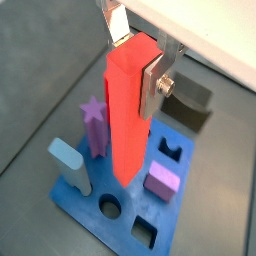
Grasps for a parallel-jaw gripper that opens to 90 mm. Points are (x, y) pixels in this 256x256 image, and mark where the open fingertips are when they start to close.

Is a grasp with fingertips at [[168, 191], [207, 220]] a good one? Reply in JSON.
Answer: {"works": false, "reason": "finger_hits_object"}

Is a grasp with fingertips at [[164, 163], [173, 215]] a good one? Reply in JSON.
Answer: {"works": true}

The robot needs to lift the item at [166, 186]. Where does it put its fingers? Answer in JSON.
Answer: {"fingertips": [[154, 202], [164, 165]]}

